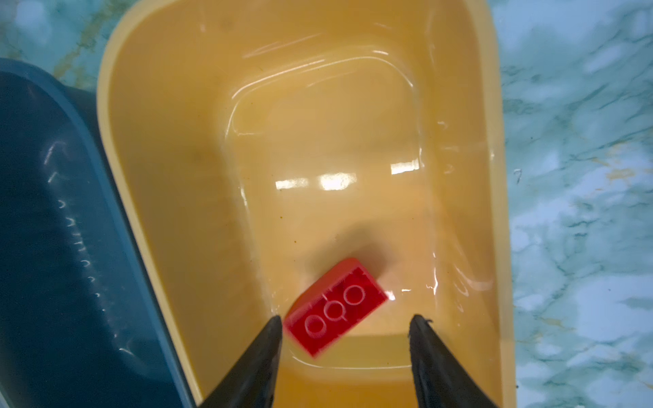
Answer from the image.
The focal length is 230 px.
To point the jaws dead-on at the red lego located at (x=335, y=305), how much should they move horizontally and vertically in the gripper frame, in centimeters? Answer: Left 0.3 cm, then down 2.8 cm.
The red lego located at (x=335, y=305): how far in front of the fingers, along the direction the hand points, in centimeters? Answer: About 3.5 cm.
